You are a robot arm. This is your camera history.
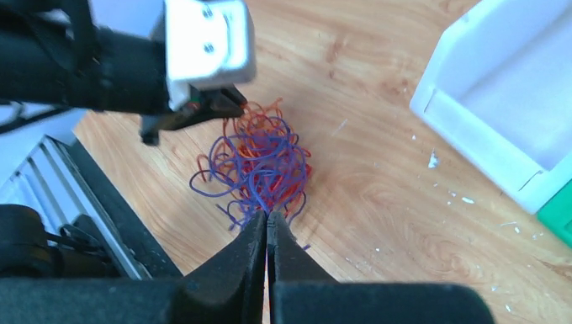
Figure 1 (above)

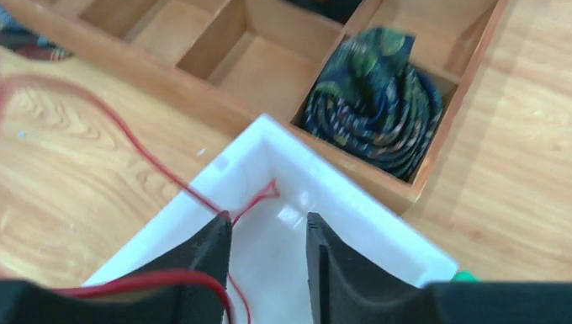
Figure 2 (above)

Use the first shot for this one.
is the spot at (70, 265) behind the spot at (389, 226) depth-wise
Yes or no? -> Yes.
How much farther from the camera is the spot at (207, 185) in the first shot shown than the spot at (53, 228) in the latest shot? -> 5.7 in.
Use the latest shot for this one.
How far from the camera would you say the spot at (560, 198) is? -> ~9.8 in.
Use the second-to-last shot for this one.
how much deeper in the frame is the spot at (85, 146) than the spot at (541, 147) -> ~10.3 in.
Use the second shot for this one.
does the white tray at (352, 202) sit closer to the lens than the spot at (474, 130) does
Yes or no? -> Yes.
